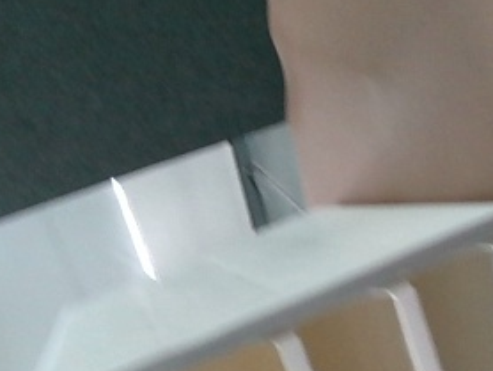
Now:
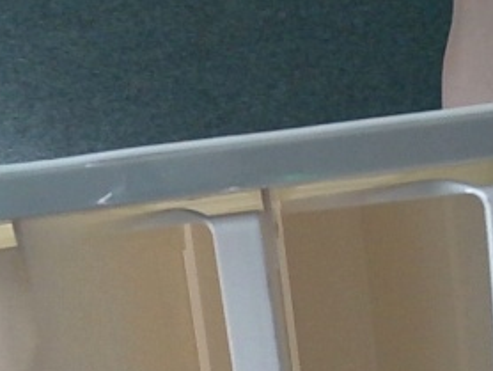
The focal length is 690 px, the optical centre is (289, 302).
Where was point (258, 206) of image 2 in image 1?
[294, 329]
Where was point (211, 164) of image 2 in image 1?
[272, 318]
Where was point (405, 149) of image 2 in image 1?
[355, 287]
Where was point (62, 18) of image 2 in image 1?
out of view
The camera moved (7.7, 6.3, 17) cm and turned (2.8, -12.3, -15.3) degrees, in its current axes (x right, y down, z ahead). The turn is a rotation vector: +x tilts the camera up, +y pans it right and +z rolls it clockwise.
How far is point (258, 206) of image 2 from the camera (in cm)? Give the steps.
In image 1: (294, 329)
Lens distortion: small
With the camera's turn undone = (294, 329) rotated by (-2.8, 12.3, 15.3) degrees = (431, 384)
Disparity in y = 384 - 206 = 178 px
Pixels from centre = 384 - 302 = 82 px
Depth = (focal length · move down - pixels from centre · move ahead) / disparity = (690 · 6.3 - 82 · 17) / 178 = (4347 - 1394) / 178 = 2953 / 178 = 16.6 cm
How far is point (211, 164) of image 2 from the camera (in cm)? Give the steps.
In image 1: (272, 318)
Lens distortion: small
With the camera's turn undone = (272, 318) rotated by (-2.8, 12.3, 15.3) degrees = (412, 367)
Disparity in y = 367 - 164 = 203 px
Pixels from centre = 367 - 302 = 65 px
Depth = (focal length · move down - pixels from centre · move ahead) / disparity = (690 · 6.3 - 65 · 17) / 203 = (4347 - 1105) / 203 = 3242 / 203 = 16.0 cm
